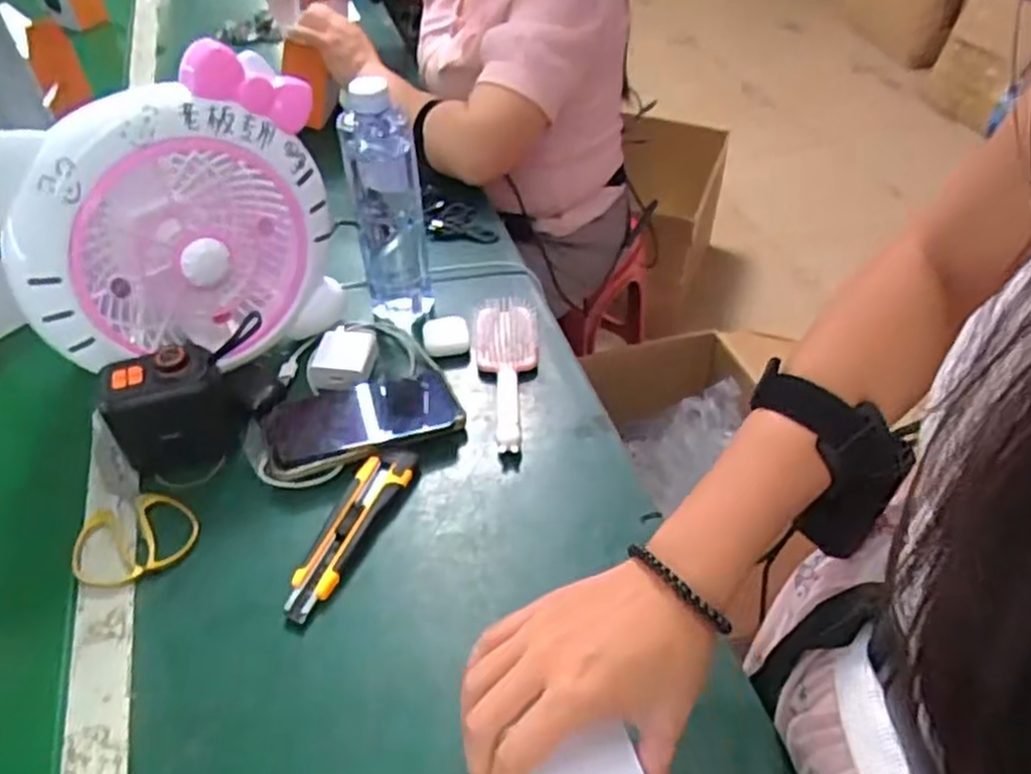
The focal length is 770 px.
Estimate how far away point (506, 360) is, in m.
0.700
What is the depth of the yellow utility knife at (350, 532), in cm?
58.7
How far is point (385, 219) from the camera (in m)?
0.686
